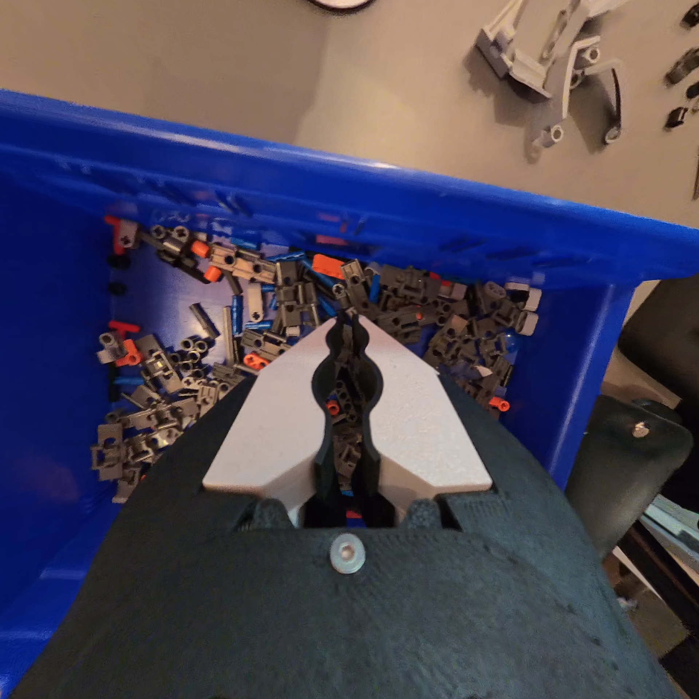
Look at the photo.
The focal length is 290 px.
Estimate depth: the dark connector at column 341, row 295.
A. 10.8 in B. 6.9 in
B.
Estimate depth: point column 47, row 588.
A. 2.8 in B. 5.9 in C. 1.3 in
B.
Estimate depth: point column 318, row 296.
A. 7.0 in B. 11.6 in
A.
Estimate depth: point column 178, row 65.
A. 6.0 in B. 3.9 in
A.
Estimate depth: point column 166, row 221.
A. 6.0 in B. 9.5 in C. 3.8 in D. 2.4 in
A.
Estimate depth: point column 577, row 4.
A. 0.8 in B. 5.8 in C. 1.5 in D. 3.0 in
B.
